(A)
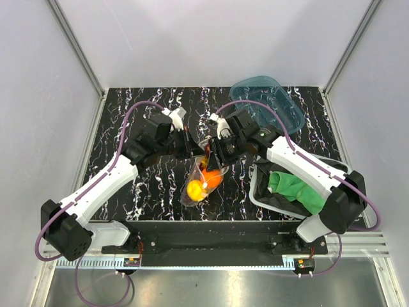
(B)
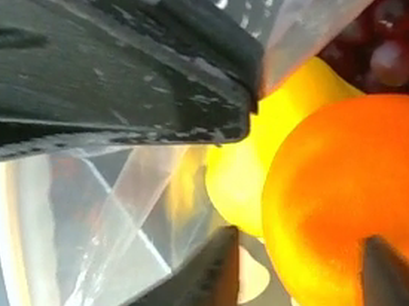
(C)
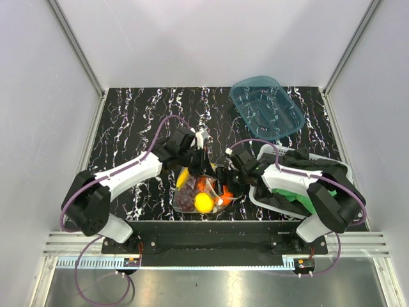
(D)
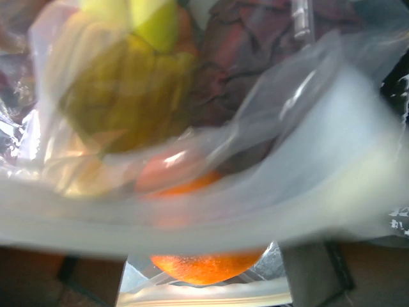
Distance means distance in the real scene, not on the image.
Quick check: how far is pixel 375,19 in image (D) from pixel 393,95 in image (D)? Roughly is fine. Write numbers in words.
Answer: one inch
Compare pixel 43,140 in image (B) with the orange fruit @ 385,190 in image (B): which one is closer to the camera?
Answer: pixel 43,140 in image (B)
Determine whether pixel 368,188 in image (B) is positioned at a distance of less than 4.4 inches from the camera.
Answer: no
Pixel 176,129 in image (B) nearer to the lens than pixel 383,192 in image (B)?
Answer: yes
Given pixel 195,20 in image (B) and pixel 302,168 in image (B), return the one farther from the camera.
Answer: pixel 302,168 in image (B)
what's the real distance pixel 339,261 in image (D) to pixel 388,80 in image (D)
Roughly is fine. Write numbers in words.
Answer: three inches
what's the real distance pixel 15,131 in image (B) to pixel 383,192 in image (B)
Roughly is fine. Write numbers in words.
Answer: four inches
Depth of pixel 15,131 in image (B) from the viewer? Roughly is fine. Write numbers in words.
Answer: four inches
